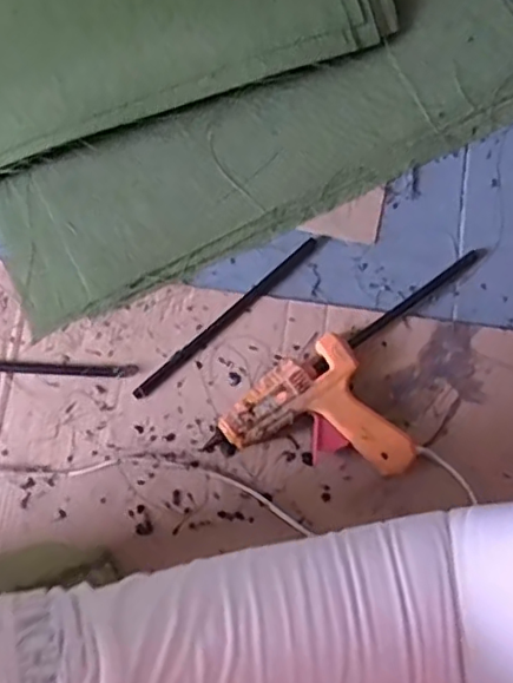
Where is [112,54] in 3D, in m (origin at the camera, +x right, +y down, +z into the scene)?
(-0.163, -0.325, 0.787)

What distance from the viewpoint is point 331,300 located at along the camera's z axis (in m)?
0.805

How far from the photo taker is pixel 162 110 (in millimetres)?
811

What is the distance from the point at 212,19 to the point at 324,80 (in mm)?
148

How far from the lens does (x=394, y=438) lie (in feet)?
2.452

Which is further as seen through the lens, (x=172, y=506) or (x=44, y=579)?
(x=172, y=506)

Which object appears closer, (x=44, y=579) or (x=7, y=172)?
(x=44, y=579)

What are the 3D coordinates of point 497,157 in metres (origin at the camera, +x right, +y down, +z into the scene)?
(0.289, -0.222, 0.846)

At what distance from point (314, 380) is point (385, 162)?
10.97 inches

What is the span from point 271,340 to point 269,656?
0.526 metres

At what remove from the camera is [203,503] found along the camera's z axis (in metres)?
0.762

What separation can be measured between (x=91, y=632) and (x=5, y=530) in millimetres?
531

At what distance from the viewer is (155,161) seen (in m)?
0.822

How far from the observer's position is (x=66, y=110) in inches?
31.13

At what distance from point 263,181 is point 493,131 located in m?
0.288

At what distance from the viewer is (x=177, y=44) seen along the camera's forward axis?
2.606 ft

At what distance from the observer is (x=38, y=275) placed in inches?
31.26

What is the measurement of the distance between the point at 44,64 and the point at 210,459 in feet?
1.553

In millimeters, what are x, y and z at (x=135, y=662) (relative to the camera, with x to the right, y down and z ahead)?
(-44, 116, 268)

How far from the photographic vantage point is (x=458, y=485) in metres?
0.762
